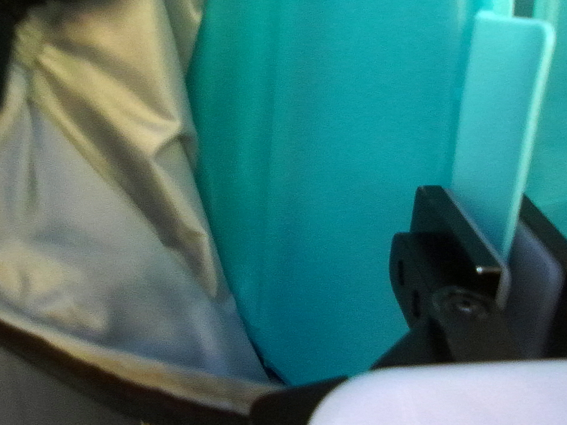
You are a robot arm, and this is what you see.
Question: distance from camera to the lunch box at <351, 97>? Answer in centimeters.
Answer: Approx. 17.9 cm.

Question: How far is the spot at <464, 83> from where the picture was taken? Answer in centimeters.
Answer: Approx. 15.0 cm.

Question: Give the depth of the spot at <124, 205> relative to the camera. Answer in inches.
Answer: Approx. 8.0 in.

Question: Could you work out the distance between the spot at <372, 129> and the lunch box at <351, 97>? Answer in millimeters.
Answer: Approx. 12 mm.

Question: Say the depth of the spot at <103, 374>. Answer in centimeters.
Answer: Approx. 16.1 cm.

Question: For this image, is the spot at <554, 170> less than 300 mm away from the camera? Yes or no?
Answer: Yes.

